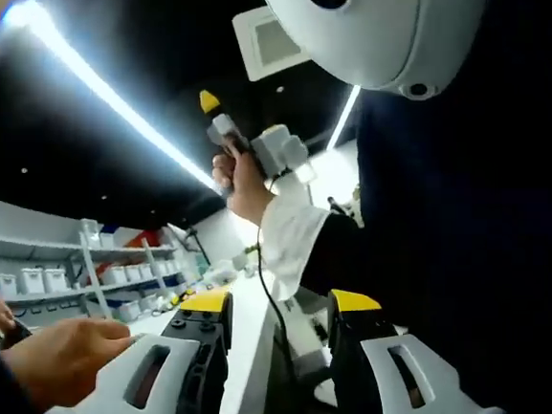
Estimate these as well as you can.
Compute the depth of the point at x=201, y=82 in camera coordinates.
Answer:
6.2ft
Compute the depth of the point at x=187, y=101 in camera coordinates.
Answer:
6.8ft
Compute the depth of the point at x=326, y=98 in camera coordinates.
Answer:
11.0ft
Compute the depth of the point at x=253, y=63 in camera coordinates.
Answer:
5.8ft
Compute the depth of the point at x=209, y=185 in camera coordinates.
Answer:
13.9ft
